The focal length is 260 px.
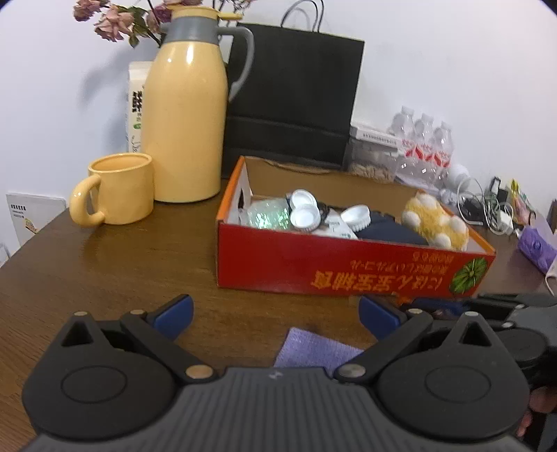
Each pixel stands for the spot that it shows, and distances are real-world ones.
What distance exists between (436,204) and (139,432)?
13.99 inches

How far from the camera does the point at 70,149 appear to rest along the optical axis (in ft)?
1.888

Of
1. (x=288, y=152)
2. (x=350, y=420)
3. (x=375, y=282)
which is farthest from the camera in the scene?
(x=288, y=152)

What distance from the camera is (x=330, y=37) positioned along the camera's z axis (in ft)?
1.255

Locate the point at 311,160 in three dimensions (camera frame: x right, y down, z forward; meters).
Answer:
(0.069, -0.143, 0.500)

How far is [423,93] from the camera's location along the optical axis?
518 mm

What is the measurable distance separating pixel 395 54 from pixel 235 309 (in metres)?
0.650

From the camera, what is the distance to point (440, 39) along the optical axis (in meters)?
0.434

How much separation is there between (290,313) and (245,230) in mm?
85

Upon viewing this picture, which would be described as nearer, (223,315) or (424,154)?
(223,315)

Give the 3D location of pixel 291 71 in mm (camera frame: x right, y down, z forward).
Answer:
(29, -304, 424)

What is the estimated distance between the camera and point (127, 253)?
0.854 ft

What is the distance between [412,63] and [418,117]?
14.7cm

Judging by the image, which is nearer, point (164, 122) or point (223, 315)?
point (223, 315)

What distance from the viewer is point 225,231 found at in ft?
0.674

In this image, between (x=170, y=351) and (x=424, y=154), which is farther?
(x=424, y=154)

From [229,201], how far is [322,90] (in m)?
0.336

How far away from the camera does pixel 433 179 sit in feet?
1.913

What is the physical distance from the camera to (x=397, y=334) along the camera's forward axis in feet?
0.246

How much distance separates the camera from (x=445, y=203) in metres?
0.612

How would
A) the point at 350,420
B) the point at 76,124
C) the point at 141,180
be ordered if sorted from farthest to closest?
the point at 76,124
the point at 141,180
the point at 350,420

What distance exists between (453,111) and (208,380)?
0.781 m

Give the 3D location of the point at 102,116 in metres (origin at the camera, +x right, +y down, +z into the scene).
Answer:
(-0.476, -0.316, 0.540)
